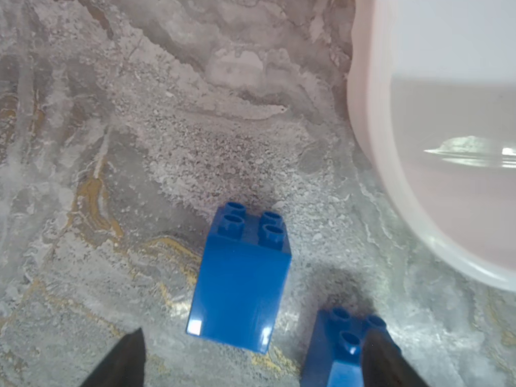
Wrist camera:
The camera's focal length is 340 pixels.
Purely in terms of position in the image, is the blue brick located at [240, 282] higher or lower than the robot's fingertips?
higher
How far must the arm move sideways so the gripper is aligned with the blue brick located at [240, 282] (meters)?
0.004 to the left
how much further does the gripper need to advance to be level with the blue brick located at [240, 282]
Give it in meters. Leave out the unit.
0.031
